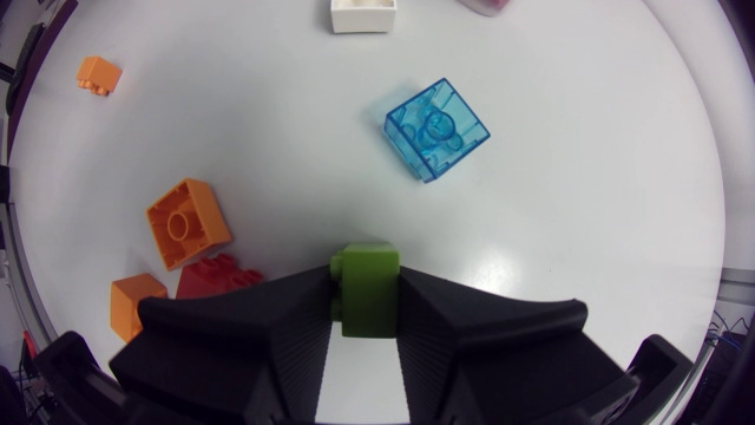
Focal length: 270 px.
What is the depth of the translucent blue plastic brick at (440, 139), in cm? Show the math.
Physical span ≈ 3.1 cm
Endpoints: (410, 99), (457, 161)
Span in pixels = sqrt((457 - 410)^2 + (161 - 99)^2) = 78 px
Depth = focal length * physical span / span in pixels = 270 * 3.1 / 78 = 10.7 cm
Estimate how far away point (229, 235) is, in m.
0.11
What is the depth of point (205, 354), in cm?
3.7
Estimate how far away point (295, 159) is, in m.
0.12
